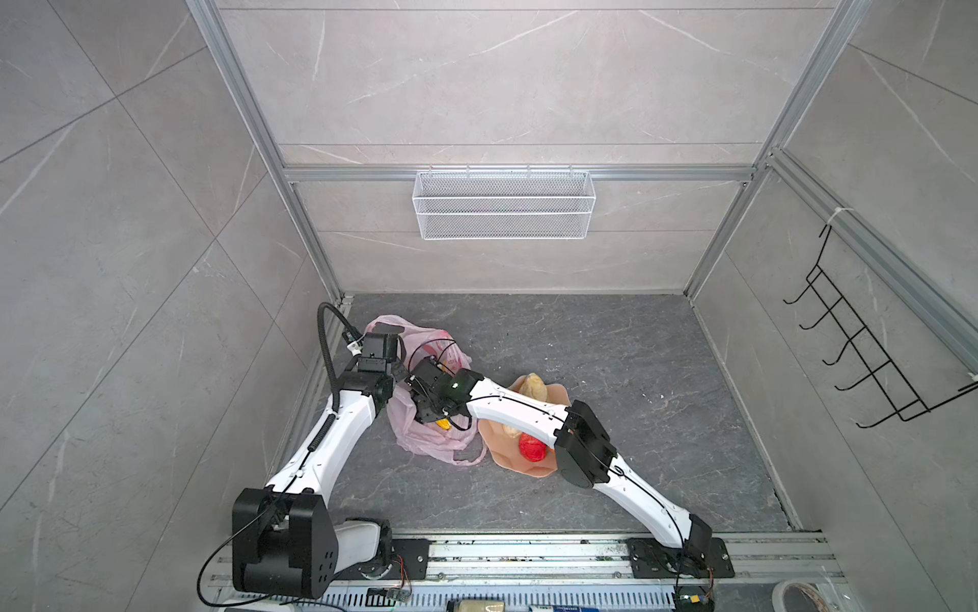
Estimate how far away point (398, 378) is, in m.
0.78
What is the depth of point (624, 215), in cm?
105.2
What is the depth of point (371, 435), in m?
0.92
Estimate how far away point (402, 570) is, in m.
0.73
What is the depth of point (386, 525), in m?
0.68
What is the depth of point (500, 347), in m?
1.09
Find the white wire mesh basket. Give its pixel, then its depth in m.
(446, 210), 1.023 m
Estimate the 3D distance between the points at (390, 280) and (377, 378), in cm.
69.1
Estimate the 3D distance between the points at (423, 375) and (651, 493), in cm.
46.4
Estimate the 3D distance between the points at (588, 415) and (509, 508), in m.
0.35
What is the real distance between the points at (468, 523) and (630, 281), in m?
0.89
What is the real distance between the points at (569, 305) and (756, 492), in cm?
67.3
